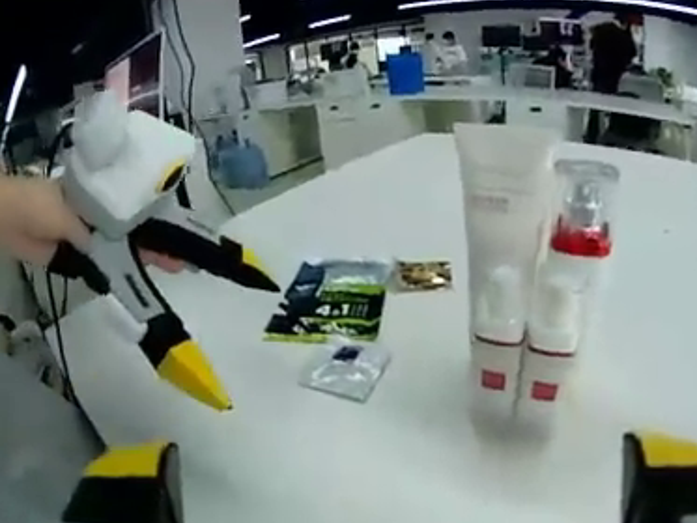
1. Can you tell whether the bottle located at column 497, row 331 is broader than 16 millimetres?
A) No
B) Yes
B
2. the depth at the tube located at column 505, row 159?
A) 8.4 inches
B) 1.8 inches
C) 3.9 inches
A
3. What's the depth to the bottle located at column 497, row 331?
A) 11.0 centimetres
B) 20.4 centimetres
B
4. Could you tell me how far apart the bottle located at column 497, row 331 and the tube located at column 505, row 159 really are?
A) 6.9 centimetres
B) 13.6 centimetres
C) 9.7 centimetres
C
